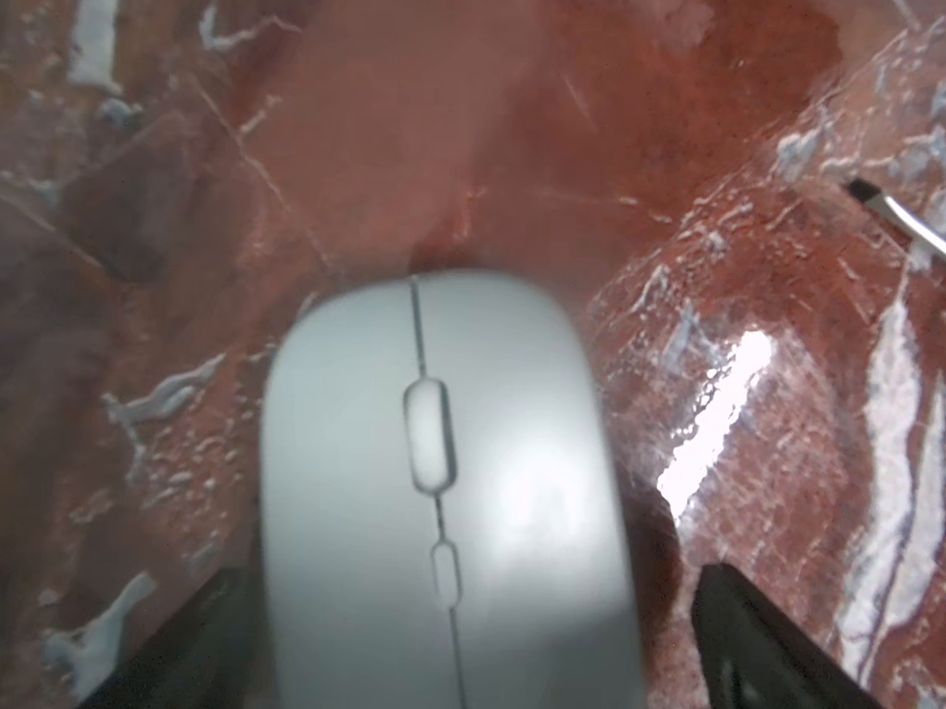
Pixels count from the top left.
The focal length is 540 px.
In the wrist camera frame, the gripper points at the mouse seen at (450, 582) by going up.
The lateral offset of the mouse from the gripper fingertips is 0.4 cm to the left.
